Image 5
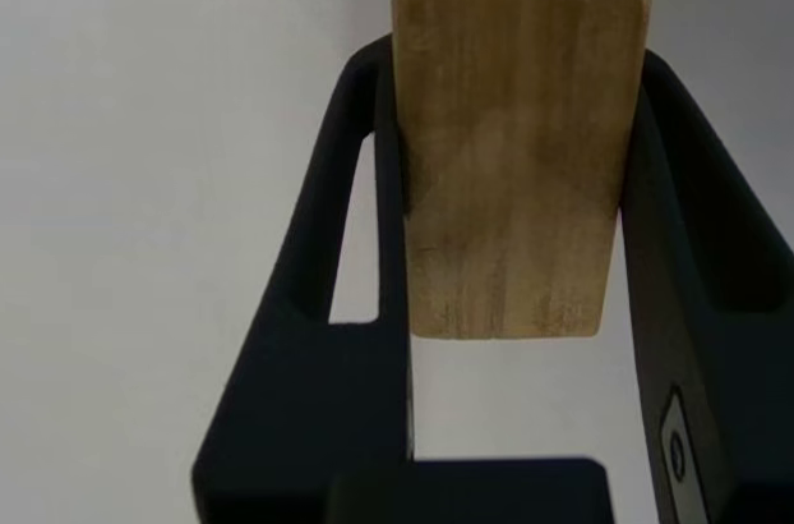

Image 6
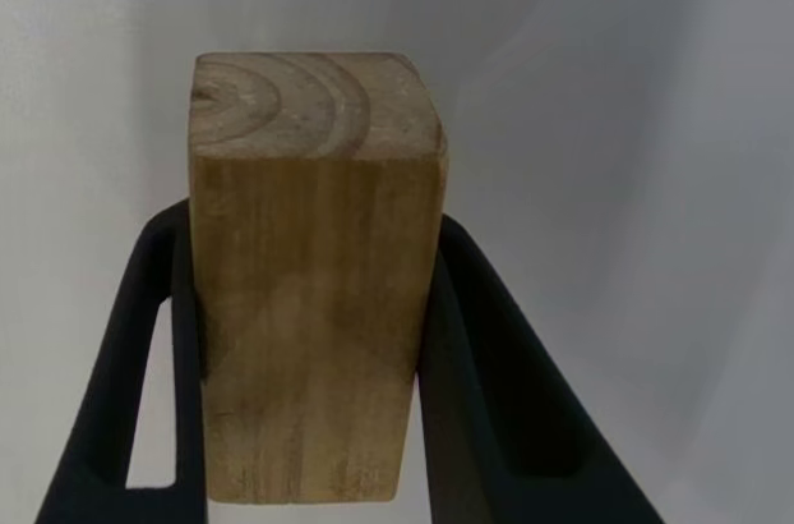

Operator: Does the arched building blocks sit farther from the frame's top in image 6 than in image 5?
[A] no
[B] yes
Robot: [B]
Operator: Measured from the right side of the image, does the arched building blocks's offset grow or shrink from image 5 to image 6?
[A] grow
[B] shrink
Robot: [A]
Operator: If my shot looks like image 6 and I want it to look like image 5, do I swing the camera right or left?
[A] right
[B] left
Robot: [B]
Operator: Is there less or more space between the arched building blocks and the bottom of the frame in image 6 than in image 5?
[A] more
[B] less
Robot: [B]
